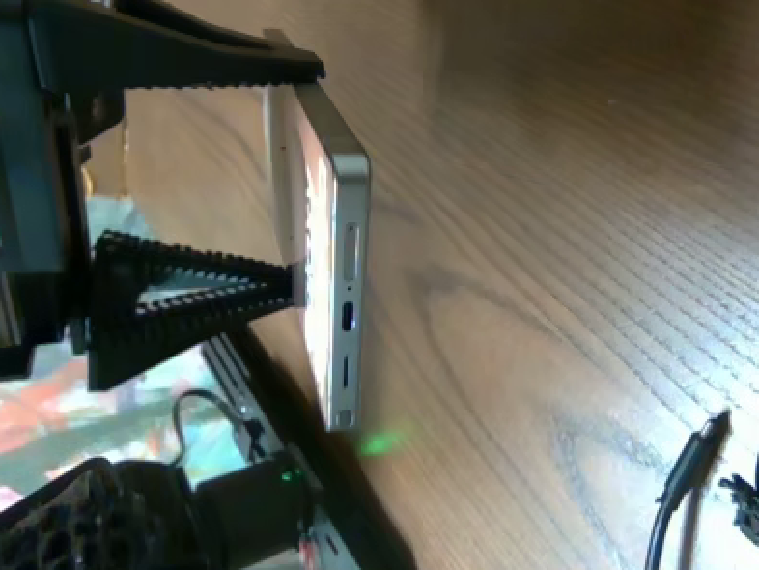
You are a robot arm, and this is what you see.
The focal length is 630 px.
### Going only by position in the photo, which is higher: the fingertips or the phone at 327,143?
In the photo, the phone at 327,143 appears higher than the fingertips.

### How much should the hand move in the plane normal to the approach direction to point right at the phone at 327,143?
Move 0.020 meters to the left and 0.037 meters up.

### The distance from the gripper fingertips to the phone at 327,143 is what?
0.076 meters away.

